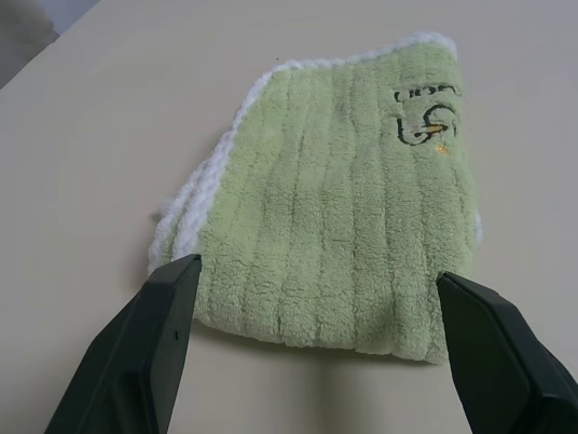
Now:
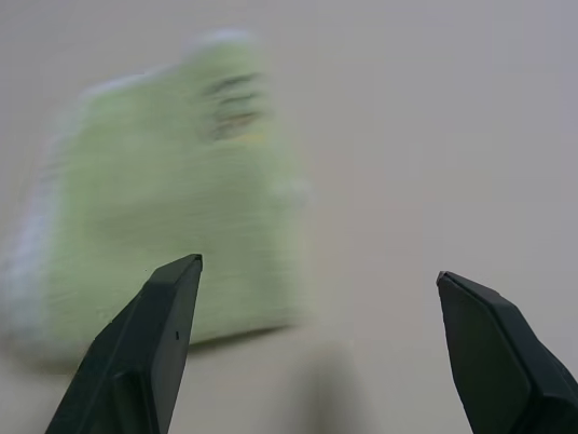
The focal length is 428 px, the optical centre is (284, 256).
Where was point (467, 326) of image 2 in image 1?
on the gripper
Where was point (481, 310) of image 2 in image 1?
on the gripper
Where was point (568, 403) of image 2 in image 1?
on the gripper
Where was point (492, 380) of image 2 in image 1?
on the gripper
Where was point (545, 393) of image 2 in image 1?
on the gripper
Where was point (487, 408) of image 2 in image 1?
on the gripper
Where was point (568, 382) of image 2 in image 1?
on the gripper
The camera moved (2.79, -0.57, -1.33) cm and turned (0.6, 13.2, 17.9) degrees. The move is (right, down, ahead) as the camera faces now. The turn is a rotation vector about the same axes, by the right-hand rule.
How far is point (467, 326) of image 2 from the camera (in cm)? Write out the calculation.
Same point in image 1: it moves with the camera, so can't triangulate
Depth ≈ 10.7 cm
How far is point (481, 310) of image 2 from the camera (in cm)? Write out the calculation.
Same point in image 1: it moves with the camera, so can't triangulate
Depth ≈ 10.0 cm
